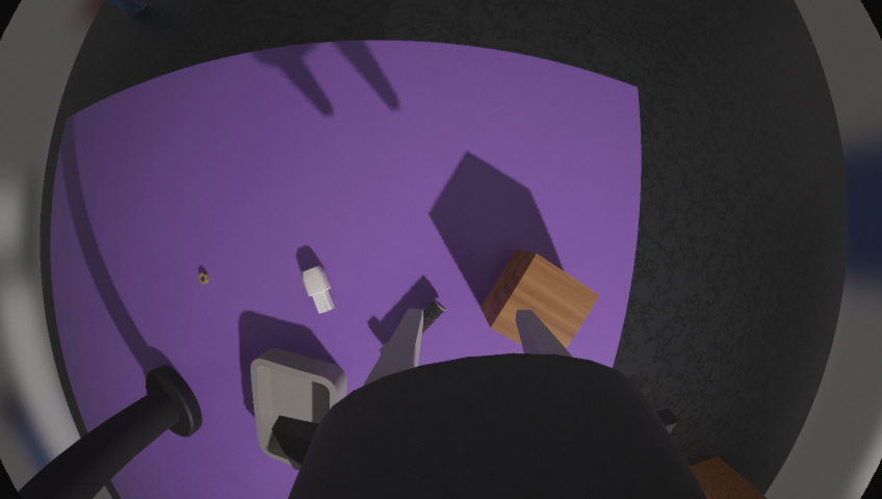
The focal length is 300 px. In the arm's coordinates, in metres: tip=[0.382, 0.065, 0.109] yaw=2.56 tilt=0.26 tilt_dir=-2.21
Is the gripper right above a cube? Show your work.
Cube: at (538, 294)
Going straight down, the gripper lands at: (459, 282)
Offset right in the image ~ 0.044 m
Offset up in the image ~ 0.002 m
Image right, in the arm's axes = (cos(yaw), sin(yaw)) = (cos(2.56), sin(2.56)) = (-0.836, 0.549)
Image up, in the arm's axes = (-sin(yaw), cos(yaw)) = (-0.549, -0.836)
Move = offset right * image right + offset up * image up = 0.044 * (-0.836, 0.549) + 0.002 * (-0.549, -0.836) = (-0.038, 0.022) m
Goal = tip + move = (0.382, 0.065) + (-0.038, 0.022) = (0.344, 0.087) m
Length of the move = sqrt((-0.038)**2 + 0.022**2) = 0.044 m
Lined up (within 0.02 m)? 0.044 >= 0.02, so no
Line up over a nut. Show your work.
Nut: at (203, 277)
Going straight down, the gripper lands at: (459, 282)
Offset right in the image ~ -0.239 m
Offset up in the image ~ -0.005 m
Image right, in the arm's axes = (cos(yaw), sin(yaw)) = (cos(2.56), sin(2.56)) = (-0.836, 0.549)
Image up, in the arm's axes = (-sin(yaw), cos(yaw)) = (-0.549, -0.836)
Move = offset right * image right + offset up * image up = -0.239 * (-0.836, 0.549) + (-0.005) * (-0.549, -0.836) = (0.203, -0.127) m
Goal = tip + move = (0.382, 0.065) + (0.203, -0.127) = (0.585, -0.062) m
Length of the move = sqrt(0.203**2 + (-0.127)**2) = 0.239 m
Lined up before the move (within 0.02 m)? 0.239 >= 0.02, so no
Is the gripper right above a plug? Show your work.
Plug: at (318, 288)
Going straight down, the gripper lands at: (459, 282)
Offset right in the image ~ -0.104 m
Offset up in the image ~ -0.005 m
Image right, in the arm's axes = (cos(yaw), sin(yaw)) = (cos(2.56), sin(2.56)) = (-0.836, 0.549)
Image up, in the arm's axes = (-sin(yaw), cos(yaw)) = (-0.549, -0.836)
Move = offset right * image right + offset up * image up = -0.104 * (-0.836, 0.549) + (-0.005) * (-0.549, -0.836) = (0.090, -0.053) m
Goal = tip + move = (0.382, 0.065) + (0.090, -0.053) = (0.472, 0.012) m
Length of the move = sqrt(0.090**2 + (-0.053)**2) = 0.104 m
Lined up (within 0.02 m)? 0.104 >= 0.02, so no
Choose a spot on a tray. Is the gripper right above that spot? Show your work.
Tray: at (292, 392)
Going straight down, the gripper lands at: (459, 282)
Offset right in the image ~ -0.144 m
Offset up in the image ~ -0.105 m
Image right, in the arm's axes = (cos(yaw), sin(yaw)) = (cos(2.56), sin(2.56)) = (-0.836, 0.549)
Image up, in the arm's axes = (-sin(yaw), cos(yaw)) = (-0.549, -0.836)
Move = offset right * image right + offset up * image up = -0.144 * (-0.836, 0.549) + (-0.105) * (-0.549, -0.836) = (0.178, 0.009) m
Goal = tip + move = (0.382, 0.065) + (0.178, 0.009) = (0.560, 0.074) m
Length of the move = sqrt(0.178**2 + 0.009**2) = 0.178 m
Lined up (within 0.02 m)? 0.178 >= 0.02, so no
